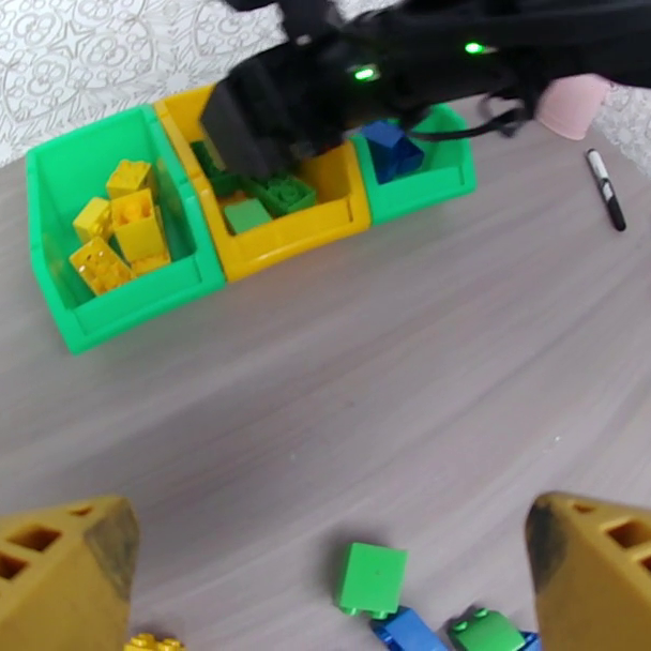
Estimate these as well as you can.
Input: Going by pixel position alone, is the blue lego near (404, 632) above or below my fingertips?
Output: below
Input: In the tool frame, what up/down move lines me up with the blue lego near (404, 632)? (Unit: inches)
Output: 6.2 in down
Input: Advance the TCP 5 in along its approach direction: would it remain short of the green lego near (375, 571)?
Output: no
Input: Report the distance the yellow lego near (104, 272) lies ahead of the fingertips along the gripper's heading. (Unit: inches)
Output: 8.9 in
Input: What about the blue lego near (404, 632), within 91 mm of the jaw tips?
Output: no
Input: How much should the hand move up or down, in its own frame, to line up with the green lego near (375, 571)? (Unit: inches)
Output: 5.4 in down
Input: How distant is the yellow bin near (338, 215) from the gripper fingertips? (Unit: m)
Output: 0.267 m
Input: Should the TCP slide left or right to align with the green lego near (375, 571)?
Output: right
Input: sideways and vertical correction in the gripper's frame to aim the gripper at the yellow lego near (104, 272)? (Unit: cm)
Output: 16.3 cm to the left, 3.0 cm down
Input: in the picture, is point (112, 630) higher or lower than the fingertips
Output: lower
